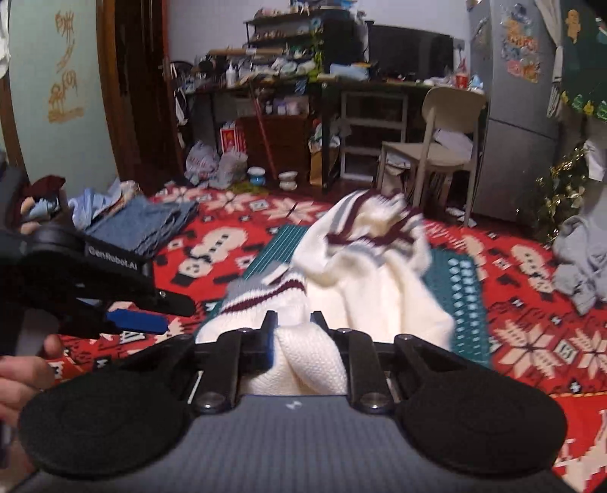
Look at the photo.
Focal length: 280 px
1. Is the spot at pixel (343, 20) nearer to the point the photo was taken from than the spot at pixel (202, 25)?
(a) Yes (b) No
a
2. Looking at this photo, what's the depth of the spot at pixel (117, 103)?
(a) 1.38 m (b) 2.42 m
a
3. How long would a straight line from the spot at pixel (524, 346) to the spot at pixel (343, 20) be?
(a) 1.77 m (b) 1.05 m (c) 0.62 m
a
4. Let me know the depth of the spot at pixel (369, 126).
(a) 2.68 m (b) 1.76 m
b
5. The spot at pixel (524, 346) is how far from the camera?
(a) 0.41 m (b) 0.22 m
b
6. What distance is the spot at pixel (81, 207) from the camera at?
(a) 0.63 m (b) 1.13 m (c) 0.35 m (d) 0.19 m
b
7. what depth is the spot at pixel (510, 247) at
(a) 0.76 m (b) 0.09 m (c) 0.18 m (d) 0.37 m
d
